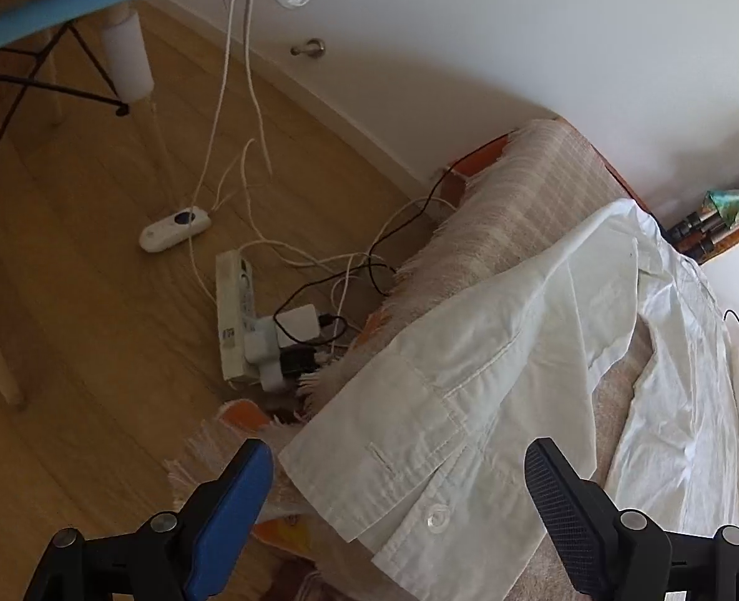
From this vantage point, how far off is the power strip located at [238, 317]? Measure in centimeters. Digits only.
44.0
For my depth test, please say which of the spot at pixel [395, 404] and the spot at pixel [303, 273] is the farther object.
spot at pixel [303, 273]
